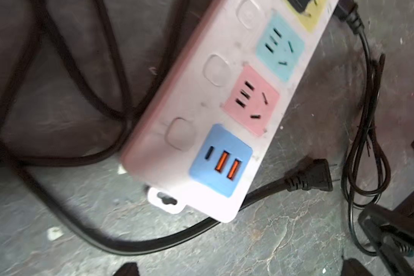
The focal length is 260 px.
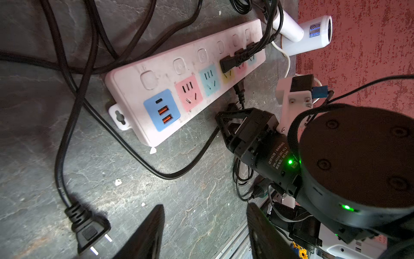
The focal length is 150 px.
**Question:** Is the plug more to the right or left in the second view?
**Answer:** Left

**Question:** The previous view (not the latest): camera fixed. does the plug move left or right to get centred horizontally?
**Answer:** Left

